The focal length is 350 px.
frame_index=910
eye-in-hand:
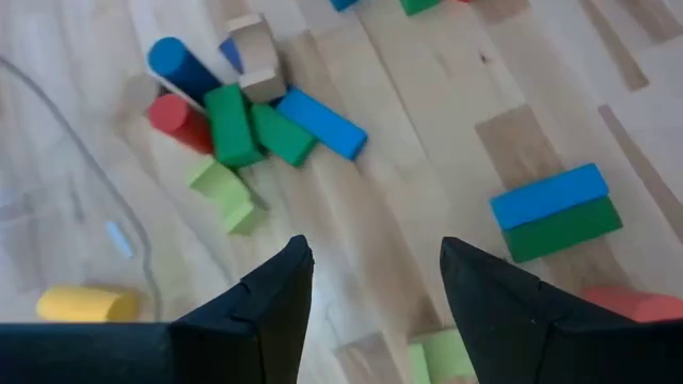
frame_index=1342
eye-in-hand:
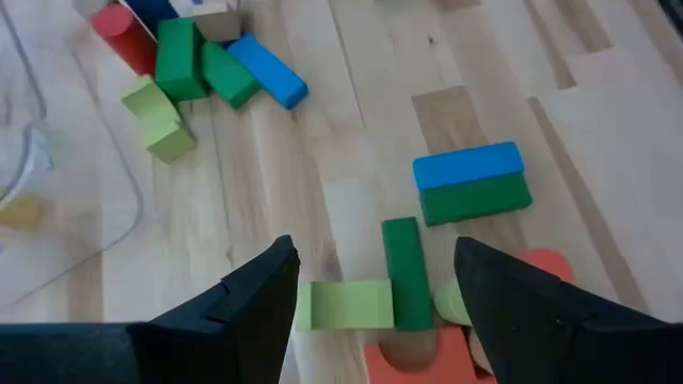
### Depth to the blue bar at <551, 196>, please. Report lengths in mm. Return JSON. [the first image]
{"result_mm": 247}

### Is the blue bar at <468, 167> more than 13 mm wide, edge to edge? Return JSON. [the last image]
{"result": true}

